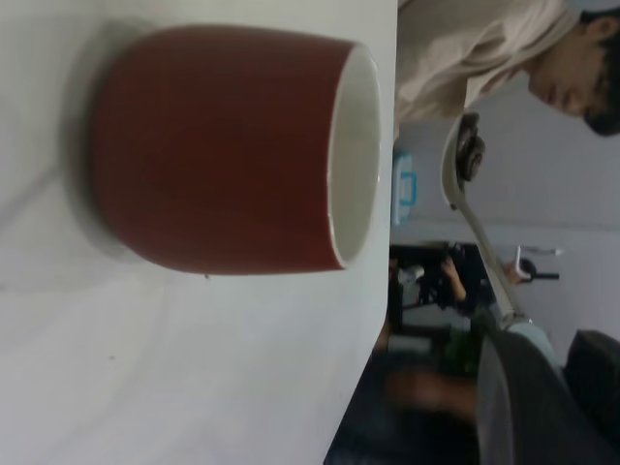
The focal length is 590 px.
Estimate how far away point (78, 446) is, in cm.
21.9
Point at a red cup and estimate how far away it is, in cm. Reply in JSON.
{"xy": [223, 160], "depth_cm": 18.0}
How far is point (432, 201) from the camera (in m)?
1.446
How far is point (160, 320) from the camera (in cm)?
26.3
